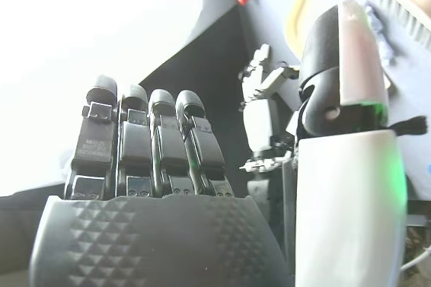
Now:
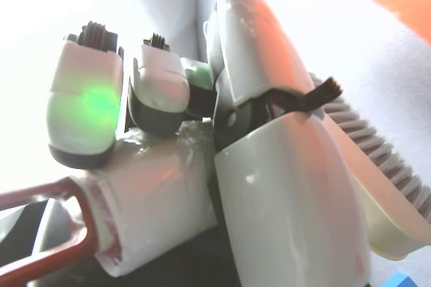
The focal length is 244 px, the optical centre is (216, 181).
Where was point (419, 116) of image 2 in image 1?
out of view
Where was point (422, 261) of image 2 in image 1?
out of view
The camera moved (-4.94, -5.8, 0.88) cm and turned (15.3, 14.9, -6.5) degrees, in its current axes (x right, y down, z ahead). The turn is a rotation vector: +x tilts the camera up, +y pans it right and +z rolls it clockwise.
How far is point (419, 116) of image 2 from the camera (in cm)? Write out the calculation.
In image 1: out of view, so can't triangulate
Depth by eye ~ 20.8 cm
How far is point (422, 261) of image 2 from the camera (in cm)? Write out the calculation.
In image 1: out of view, so can't triangulate
Depth by eye ~ 27.9 cm
